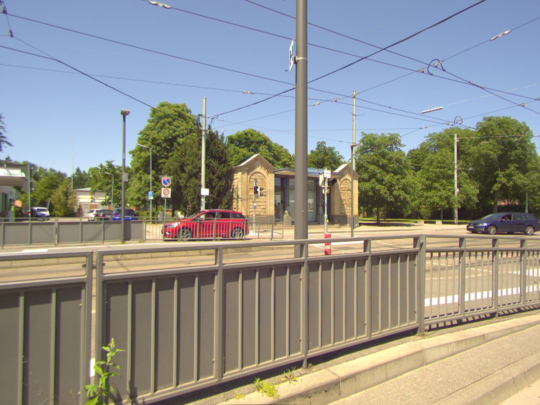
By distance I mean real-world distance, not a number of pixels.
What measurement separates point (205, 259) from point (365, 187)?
2455 centimetres

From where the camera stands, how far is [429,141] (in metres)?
51.5

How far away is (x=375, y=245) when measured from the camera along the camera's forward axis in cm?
1360

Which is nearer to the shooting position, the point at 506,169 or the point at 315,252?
the point at 315,252

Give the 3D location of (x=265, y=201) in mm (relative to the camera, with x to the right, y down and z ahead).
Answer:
(-375, -49, 25103)

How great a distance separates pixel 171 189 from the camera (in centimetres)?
2442

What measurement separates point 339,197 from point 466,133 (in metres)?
33.4

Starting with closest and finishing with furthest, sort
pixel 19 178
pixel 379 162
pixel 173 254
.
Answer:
1. pixel 173 254
2. pixel 19 178
3. pixel 379 162

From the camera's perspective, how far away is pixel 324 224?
2780 centimetres

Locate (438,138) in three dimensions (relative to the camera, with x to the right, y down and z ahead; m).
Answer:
(26.02, -9.44, 51.91)

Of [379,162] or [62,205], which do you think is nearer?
[379,162]

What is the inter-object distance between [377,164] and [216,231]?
24493mm

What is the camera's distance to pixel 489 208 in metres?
53.9

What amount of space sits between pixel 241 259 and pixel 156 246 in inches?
107

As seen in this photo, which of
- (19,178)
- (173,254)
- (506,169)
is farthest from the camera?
(506,169)

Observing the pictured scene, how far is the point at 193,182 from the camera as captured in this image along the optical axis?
22.8m

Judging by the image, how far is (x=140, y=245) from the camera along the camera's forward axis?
1005 cm

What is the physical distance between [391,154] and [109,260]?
29702 mm

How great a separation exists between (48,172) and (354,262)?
7108 cm

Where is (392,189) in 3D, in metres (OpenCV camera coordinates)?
(11.52, -1.21, 31.59)

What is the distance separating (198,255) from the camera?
34.0 feet

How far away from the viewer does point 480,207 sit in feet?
179
